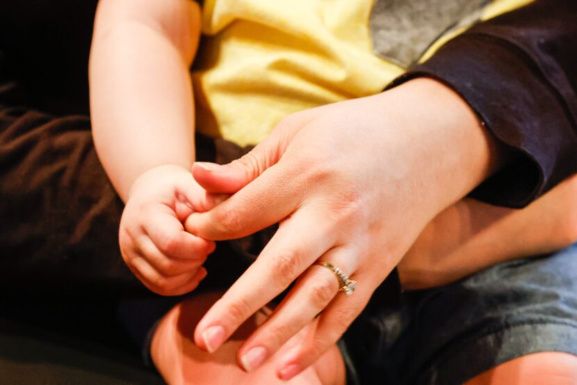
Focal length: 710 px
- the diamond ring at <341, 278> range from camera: 31.4 cm
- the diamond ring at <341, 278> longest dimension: 2.0 cm
